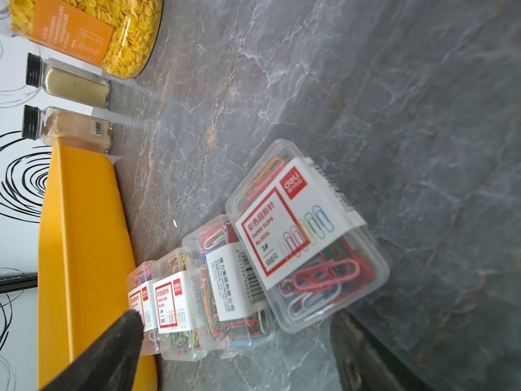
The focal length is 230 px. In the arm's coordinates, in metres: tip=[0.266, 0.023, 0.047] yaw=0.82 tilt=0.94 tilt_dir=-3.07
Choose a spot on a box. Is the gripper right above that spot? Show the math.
Box: pixel (76, 235)
Where the gripper would land: (292, 298)
Gap right in the picture ≈ -0.213 m
Gap up in the picture ≈ 0.024 m
Picture right, in the arm's axes = (cos(yaw), sin(yaw)) = (cos(0.82), sin(0.82)) = (0.682, 0.731)
Picture up, in the arm's axes = (-sin(yaw), cos(yaw)) = (-0.731, 0.682)
Move = gap right × picture right + gap up × picture up = -0.213 × (0.682, 0.731) + 0.024 × (-0.731, 0.682) = (-0.163, -0.139) m
New position = tip + move = (0.266, 0.023) + (-0.163, -0.139) = (0.103, -0.116) m
Distance to move = √((-0.163)² + (-0.139)²) = 0.214 m
Lined up (within 0.02 m)? 0.214 ≥ 0.02, so no
